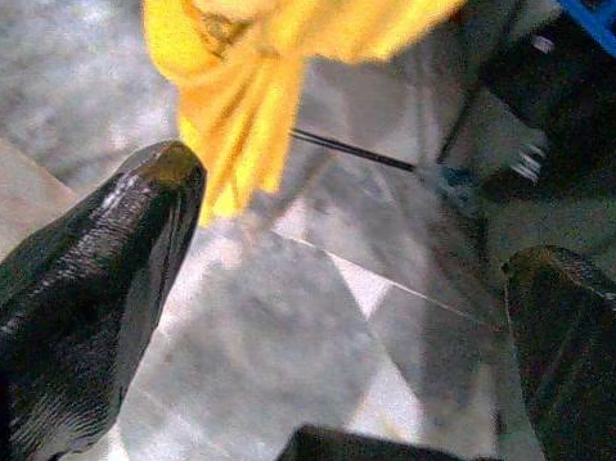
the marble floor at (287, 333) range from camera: 871 millimetres
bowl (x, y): Not found
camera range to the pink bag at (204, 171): Not in view
